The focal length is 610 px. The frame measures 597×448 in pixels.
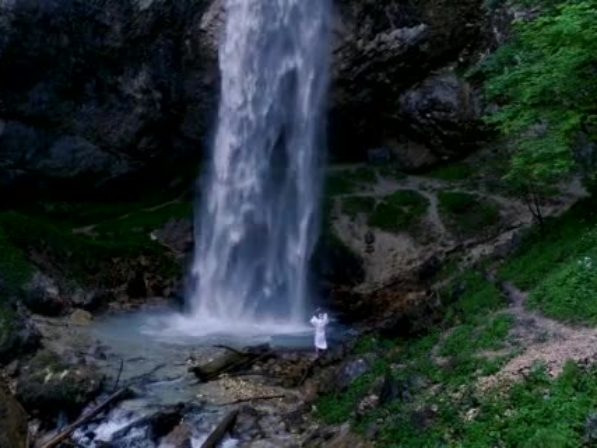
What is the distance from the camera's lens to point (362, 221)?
89.1 ft

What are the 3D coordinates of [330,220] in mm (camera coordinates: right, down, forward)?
(1405, -154, 26892)

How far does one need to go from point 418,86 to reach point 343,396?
19734mm

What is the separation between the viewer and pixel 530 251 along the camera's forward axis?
15.7m

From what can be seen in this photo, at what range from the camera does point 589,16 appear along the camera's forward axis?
1187 cm

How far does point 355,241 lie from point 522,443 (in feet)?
61.4

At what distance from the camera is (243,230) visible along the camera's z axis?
24.9 meters

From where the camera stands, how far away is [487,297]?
536 inches

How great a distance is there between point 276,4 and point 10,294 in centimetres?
1624

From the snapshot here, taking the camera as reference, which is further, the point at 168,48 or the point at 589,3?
the point at 168,48

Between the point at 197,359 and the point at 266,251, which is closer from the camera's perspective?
the point at 197,359

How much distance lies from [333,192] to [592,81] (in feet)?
54.3

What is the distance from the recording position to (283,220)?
83.1 ft

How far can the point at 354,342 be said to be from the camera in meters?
14.9

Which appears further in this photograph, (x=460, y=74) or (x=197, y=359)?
(x=460, y=74)

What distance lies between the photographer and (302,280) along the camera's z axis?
23.8 meters

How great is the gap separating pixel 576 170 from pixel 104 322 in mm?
18005

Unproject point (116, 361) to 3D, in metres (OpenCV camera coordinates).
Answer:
(-4.55, 3.45, 15.06)

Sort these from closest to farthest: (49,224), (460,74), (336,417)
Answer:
1. (336,417)
2. (49,224)
3. (460,74)

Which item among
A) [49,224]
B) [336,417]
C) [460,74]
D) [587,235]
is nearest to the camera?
[336,417]

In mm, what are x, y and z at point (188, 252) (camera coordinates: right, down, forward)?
(-4667, 1210, 25504)

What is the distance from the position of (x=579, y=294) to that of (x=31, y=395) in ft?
34.2

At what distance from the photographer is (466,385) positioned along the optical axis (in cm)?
965
